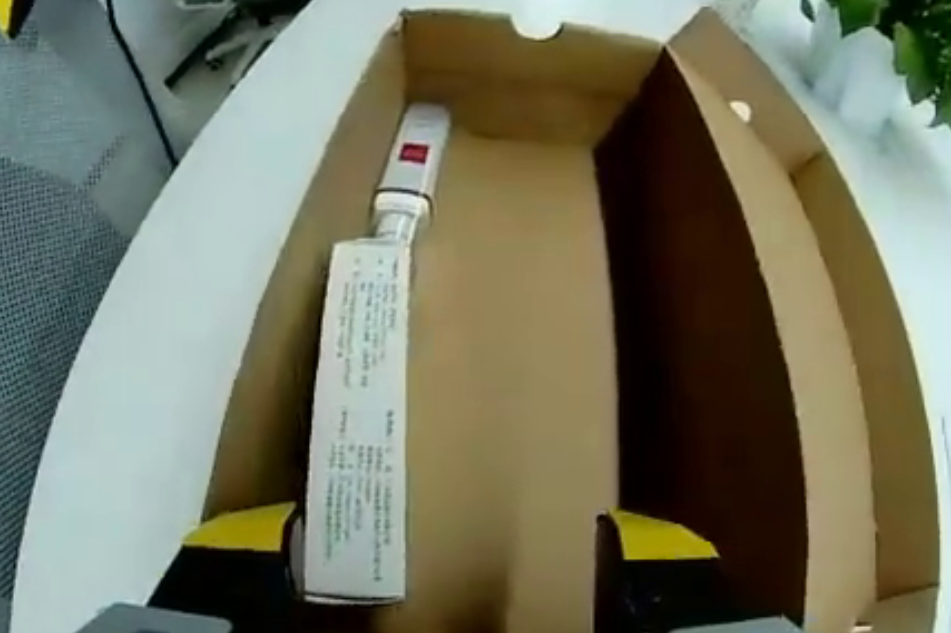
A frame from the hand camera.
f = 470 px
(1) Taking min over x of the image's centre point and the box at (655, 317), which would be picked, the centre or the object?
Solution: The centre.
(2) Would lifting the box at (655, 317) straight up in the picture leave it on the left side of the image?
Solution: No.
